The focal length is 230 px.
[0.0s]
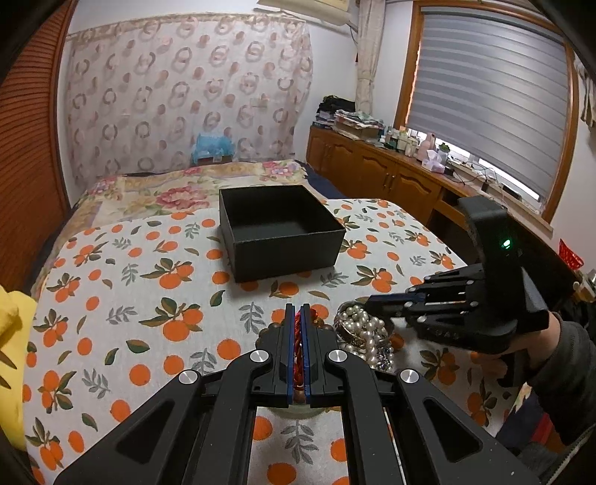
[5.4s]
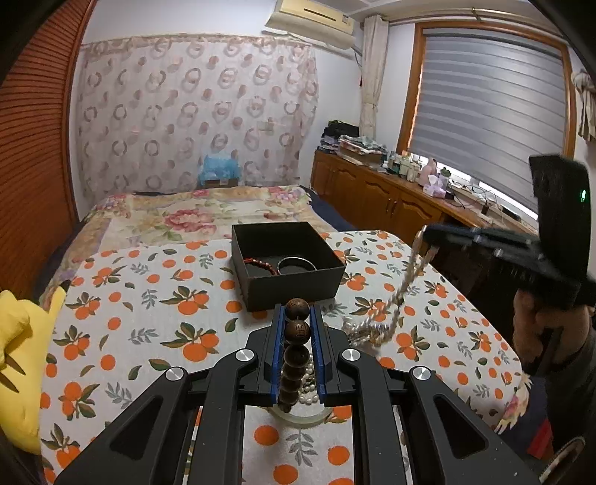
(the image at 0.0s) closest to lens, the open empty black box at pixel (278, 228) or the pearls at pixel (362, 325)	The pearls
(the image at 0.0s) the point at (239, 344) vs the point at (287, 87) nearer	The point at (239, 344)
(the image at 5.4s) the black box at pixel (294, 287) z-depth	11.0 in
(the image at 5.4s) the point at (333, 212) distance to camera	54.8 in
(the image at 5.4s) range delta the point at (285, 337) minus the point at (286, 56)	-57.1 in
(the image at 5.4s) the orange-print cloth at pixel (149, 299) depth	10.1 in
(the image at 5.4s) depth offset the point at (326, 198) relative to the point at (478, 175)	39.4 in
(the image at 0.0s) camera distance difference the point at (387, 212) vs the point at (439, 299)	10.2 in
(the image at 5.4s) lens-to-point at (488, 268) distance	4.7 in
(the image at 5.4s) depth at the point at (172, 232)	36.3 in
